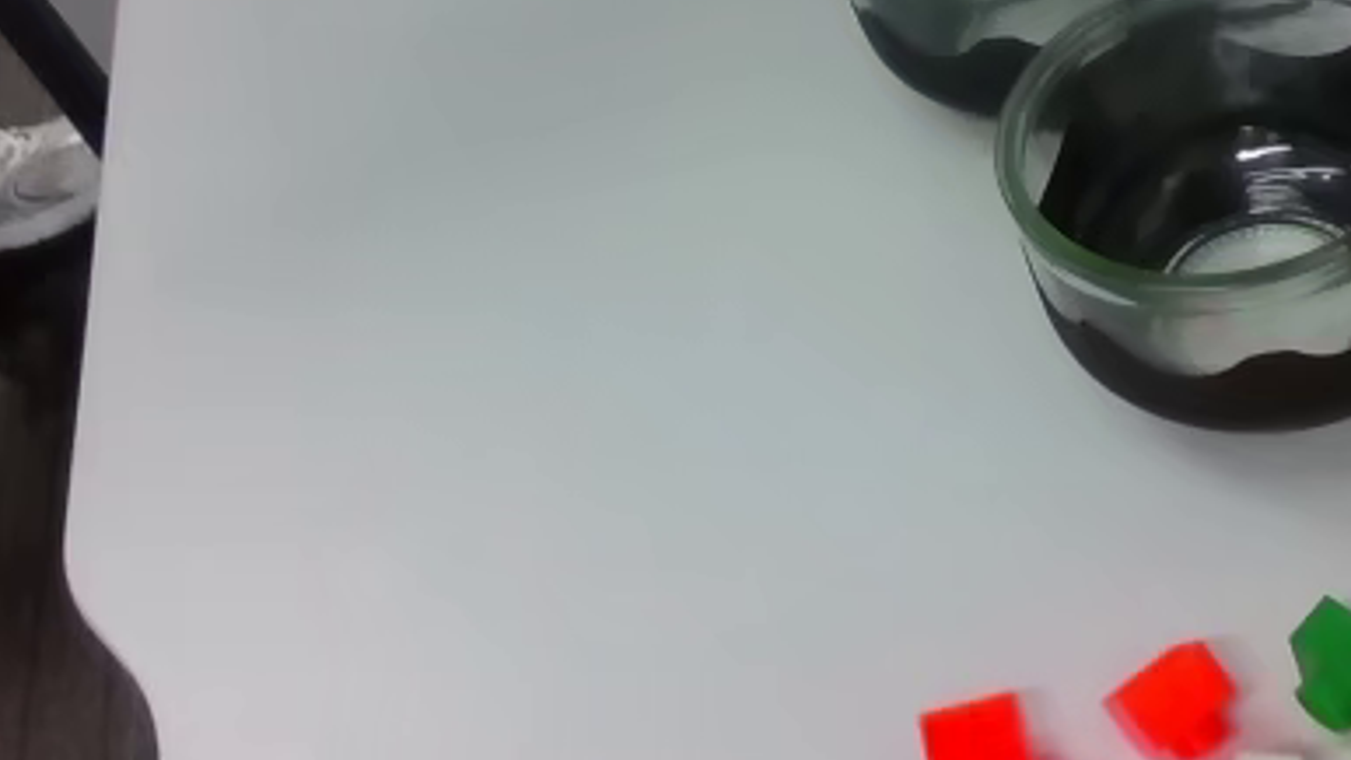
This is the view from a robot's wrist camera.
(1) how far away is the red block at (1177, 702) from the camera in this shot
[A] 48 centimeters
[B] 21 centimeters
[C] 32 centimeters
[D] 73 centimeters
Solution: C
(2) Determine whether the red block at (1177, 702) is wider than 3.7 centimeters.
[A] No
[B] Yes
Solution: A
